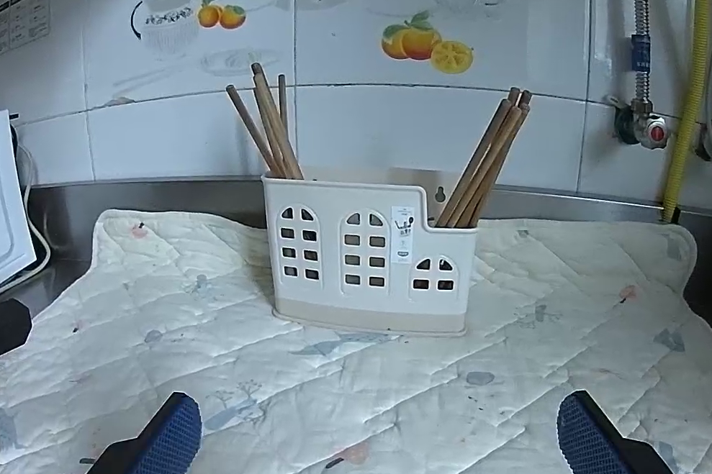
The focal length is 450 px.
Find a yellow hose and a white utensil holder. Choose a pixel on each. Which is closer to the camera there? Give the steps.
Yellow hose: at (695, 66), depth ~ 35.8 cm
White utensil holder: at (350, 261), depth ~ 39.4 cm
Depths: 35.8 < 39.4
Closer to the camera: yellow hose
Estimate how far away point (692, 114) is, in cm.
38.7
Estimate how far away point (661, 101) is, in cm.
40.8
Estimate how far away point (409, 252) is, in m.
0.382
